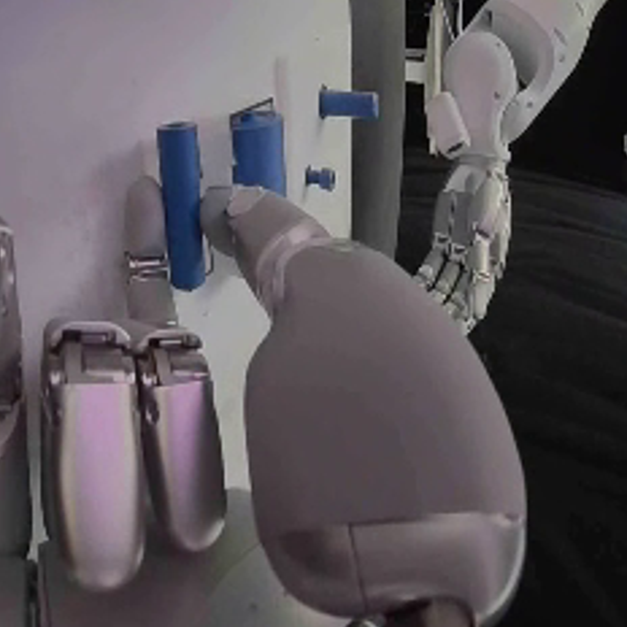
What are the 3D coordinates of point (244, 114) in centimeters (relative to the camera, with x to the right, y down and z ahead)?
(-2.9, -7.3, 15.3)

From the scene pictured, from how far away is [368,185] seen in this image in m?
0.450

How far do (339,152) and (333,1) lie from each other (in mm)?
107

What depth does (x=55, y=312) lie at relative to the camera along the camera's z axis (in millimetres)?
99

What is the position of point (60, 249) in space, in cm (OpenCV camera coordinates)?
(-8.1, -1.6, 9.7)

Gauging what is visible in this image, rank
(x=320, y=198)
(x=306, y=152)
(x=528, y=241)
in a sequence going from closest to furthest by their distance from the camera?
(x=306, y=152), (x=320, y=198), (x=528, y=241)

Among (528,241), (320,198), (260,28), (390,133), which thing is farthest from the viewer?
(528,241)

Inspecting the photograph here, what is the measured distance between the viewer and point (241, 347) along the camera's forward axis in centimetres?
22.4

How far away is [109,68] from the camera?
10.0 cm

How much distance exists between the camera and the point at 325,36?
0.258m

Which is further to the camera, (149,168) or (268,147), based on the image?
(268,147)

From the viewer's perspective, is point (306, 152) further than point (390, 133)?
No

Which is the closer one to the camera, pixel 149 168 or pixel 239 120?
pixel 149 168

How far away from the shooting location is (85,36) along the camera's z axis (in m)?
0.088

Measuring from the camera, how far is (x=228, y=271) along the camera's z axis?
196 millimetres

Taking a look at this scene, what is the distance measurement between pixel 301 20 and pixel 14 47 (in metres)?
0.198

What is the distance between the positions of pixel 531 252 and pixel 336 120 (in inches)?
71.11

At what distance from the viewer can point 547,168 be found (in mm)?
2051

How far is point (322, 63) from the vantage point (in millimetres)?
259

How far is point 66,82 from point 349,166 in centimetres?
30.8

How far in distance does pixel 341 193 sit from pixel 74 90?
10.77 inches

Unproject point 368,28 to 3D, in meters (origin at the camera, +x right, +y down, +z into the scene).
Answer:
(0.076, -0.261, 0.374)
